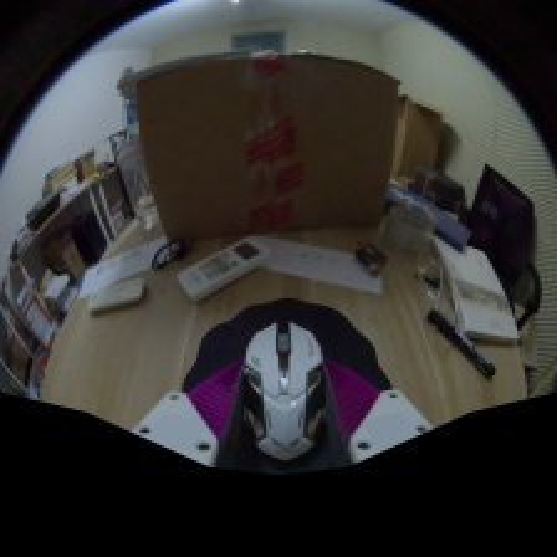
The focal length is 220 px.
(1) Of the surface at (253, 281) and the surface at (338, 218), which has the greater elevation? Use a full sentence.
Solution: Of the surface at (253, 281) and the surface at (338, 218), the surface at (338, 218) is higher.
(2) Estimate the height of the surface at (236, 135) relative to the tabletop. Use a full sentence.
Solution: The surface at (236, 135) is 7 inches above the tabletop.
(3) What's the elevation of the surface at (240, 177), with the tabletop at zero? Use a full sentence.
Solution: Measured up from the tabletop, the surface at (240, 177) is at 4 inches.
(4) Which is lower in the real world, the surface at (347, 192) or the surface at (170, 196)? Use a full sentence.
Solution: Of the surface at (347, 192) and the surface at (170, 196), the surface at (347, 192) is lower.
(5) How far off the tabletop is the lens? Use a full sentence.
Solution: The camera is 8 inches above the tabletop.
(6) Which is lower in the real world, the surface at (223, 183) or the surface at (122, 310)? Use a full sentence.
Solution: The one that's lower is the surface at (122, 310).
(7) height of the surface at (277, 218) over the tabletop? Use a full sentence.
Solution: Measured up from the tabletop, the surface at (277, 218) is at 1 inch.
